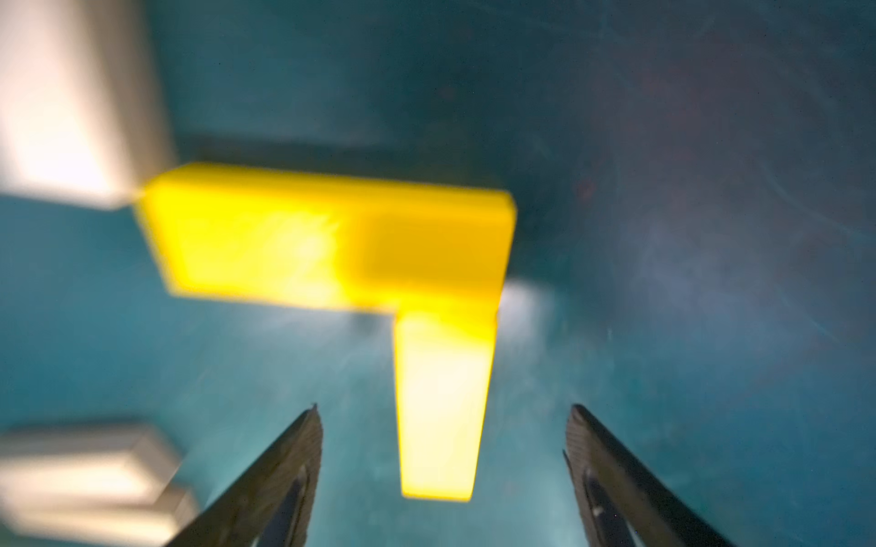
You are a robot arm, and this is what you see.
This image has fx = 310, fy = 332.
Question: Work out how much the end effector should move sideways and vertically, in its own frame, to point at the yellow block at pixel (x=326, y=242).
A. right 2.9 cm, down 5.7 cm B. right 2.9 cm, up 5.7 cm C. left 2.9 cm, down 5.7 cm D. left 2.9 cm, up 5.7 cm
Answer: D

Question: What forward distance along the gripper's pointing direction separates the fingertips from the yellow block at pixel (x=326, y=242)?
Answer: 1.1 cm

